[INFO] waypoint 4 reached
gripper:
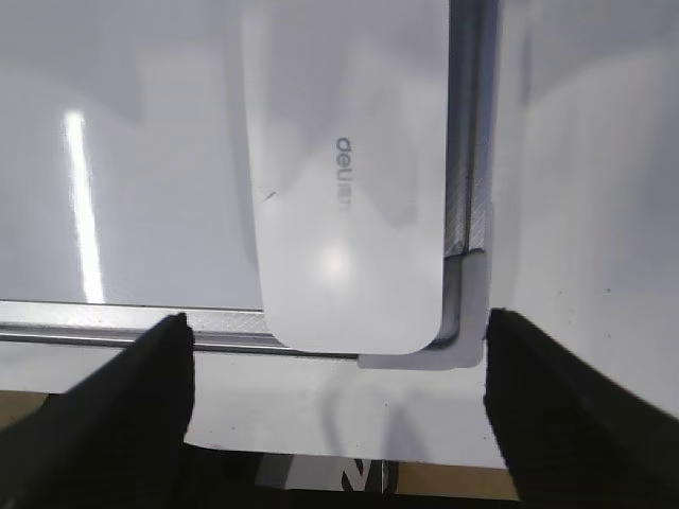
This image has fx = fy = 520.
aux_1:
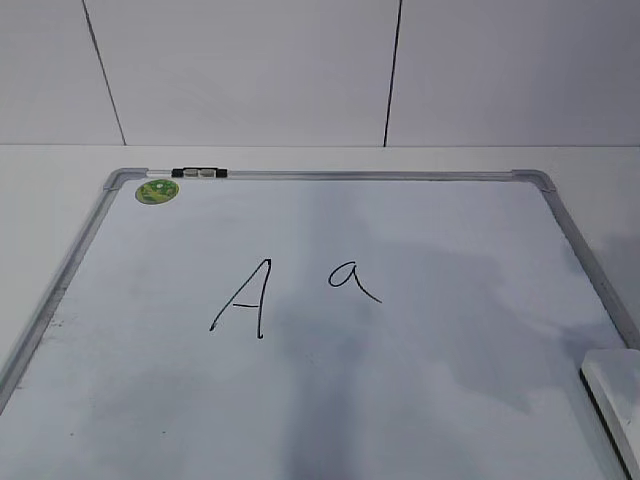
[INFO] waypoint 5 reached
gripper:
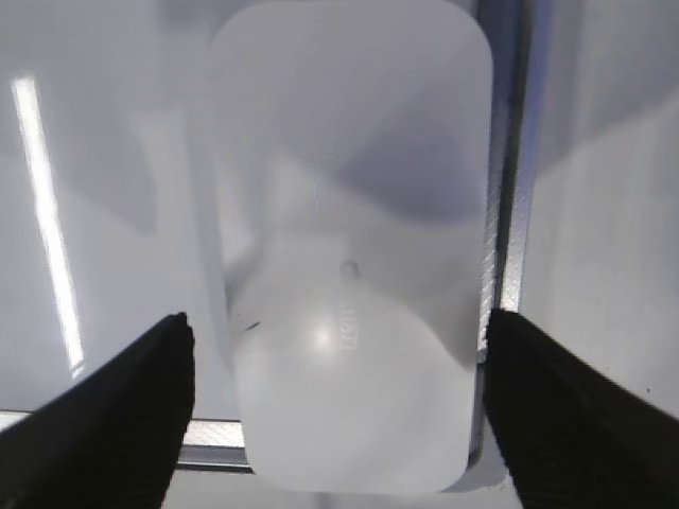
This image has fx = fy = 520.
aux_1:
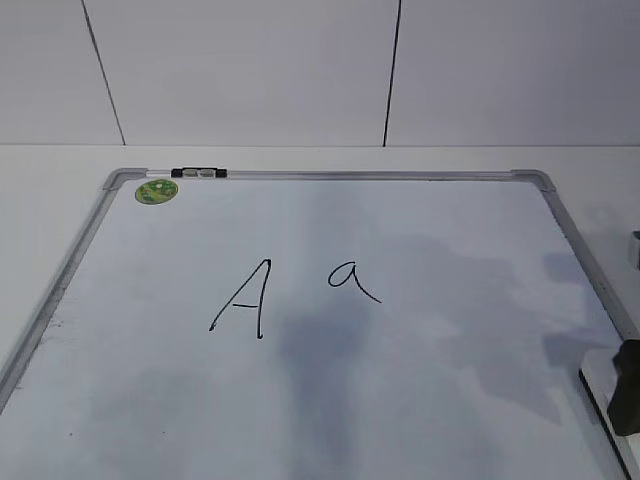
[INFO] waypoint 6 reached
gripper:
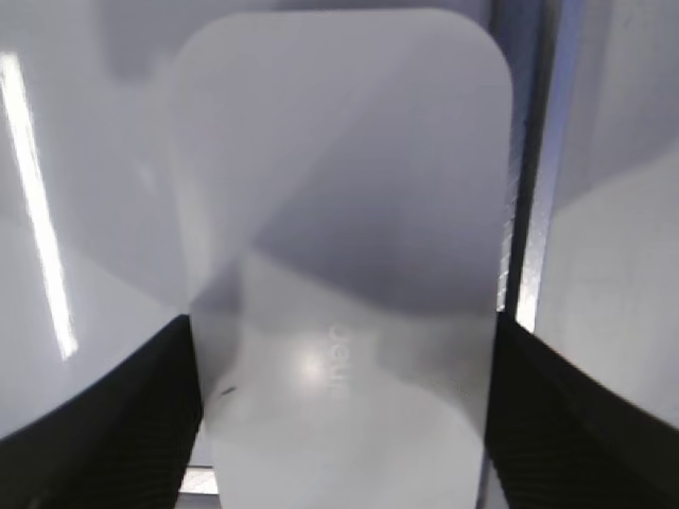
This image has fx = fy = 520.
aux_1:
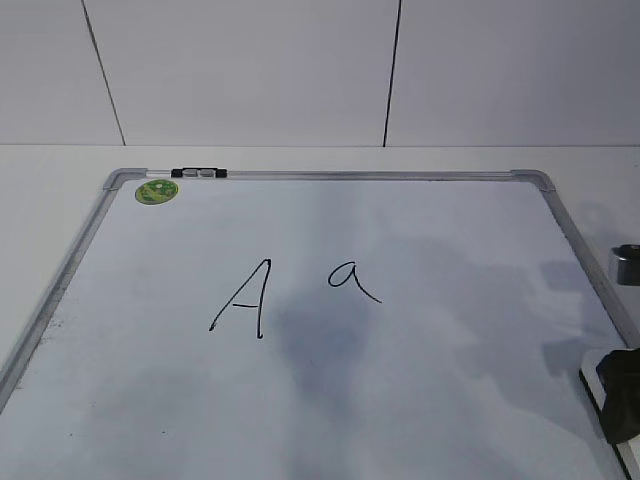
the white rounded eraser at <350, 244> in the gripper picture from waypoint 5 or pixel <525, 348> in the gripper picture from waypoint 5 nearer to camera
pixel <525, 348> in the gripper picture from waypoint 5
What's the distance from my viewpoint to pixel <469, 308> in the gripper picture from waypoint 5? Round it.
5 inches
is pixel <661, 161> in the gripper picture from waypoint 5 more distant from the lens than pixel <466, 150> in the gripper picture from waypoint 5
yep
